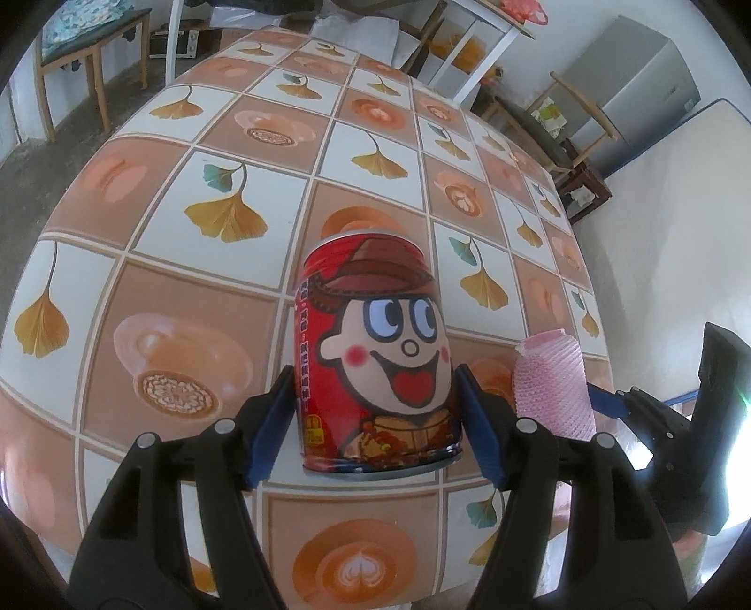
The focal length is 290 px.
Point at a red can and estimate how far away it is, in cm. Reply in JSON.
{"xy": [376, 407], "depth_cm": 8.6}
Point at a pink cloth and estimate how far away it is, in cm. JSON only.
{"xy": [551, 394], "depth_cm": 15.4}
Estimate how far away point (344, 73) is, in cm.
30.9
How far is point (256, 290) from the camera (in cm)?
14.5
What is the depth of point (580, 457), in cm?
6.1
